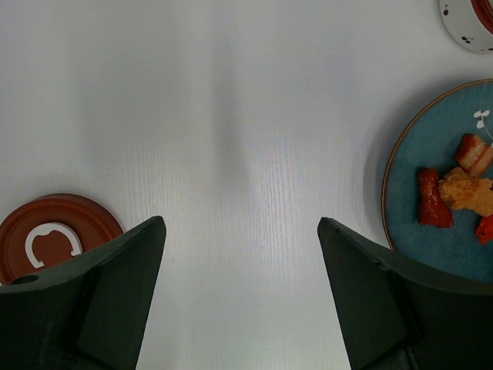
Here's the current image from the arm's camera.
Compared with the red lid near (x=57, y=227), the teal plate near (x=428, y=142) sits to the right in the photo.
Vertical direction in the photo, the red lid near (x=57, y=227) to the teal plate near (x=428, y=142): up.
